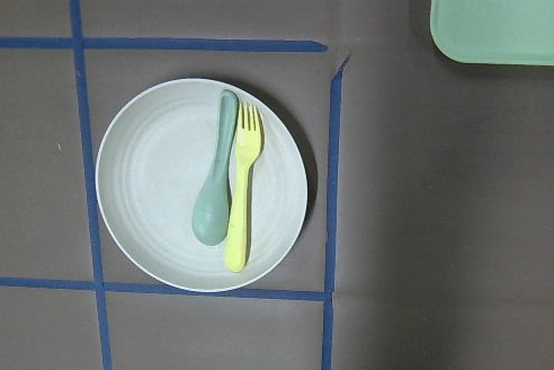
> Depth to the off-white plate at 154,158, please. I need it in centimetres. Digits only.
50.9
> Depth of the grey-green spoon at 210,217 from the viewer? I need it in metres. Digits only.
0.510
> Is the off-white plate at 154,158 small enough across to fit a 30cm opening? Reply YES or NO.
YES.
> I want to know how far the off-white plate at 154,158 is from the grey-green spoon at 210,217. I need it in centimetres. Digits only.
7.8
